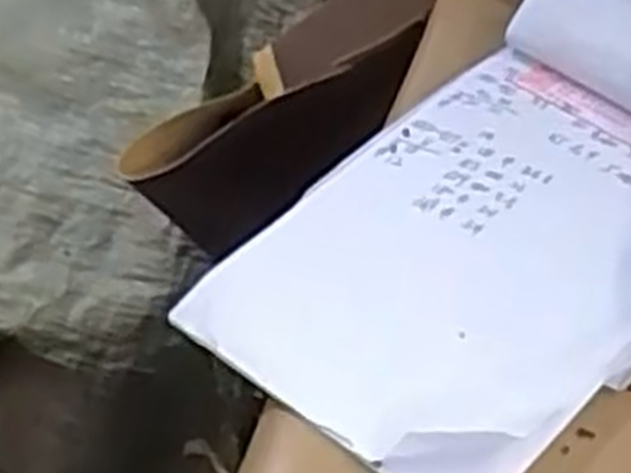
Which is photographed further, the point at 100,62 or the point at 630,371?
the point at 100,62

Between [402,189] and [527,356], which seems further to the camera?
[402,189]

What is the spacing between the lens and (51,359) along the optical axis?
0.835m

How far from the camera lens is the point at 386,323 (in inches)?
15.01

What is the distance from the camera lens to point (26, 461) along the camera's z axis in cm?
89.6

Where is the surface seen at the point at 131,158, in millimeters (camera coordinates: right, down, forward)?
(-112, -48, 706)

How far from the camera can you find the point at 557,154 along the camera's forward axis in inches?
17.10

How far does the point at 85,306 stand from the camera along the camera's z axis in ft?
2.752

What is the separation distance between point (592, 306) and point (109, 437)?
537 millimetres

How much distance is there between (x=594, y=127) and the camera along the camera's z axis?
0.443 metres

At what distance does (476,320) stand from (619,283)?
54mm

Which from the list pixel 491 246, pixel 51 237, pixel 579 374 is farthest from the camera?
pixel 51 237

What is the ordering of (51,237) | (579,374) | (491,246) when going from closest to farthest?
(579,374)
(491,246)
(51,237)

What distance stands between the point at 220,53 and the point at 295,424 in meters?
0.685

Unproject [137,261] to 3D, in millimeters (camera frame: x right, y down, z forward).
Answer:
(-131, 18, 853)

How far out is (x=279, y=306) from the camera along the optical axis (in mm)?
391

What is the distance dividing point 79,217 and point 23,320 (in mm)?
96

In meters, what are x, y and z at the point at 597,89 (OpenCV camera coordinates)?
(0.116, -0.061, 0.455)

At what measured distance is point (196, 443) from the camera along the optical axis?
34.06 inches

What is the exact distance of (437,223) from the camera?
41.4cm

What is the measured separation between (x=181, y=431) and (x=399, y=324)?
1.638 ft

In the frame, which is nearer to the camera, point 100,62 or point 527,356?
point 527,356

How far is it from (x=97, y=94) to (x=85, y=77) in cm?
1.7
